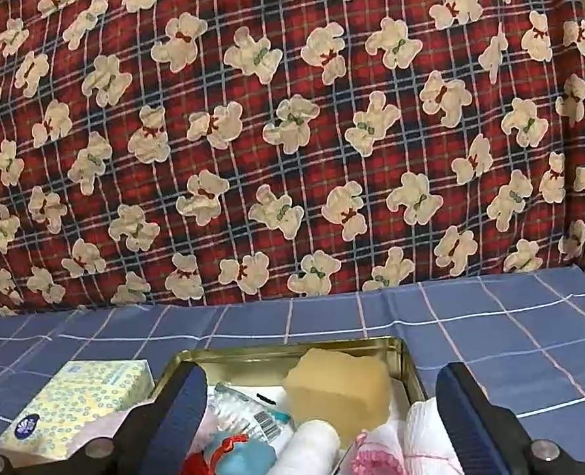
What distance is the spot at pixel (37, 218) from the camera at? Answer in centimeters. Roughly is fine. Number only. 52
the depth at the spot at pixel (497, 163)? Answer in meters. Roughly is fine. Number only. 0.50
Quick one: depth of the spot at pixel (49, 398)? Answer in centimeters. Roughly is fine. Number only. 26
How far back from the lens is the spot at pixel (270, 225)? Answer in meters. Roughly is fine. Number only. 0.54
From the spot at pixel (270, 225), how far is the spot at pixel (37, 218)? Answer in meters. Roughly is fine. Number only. 0.36
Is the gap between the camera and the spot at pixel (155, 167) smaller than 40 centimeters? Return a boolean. false
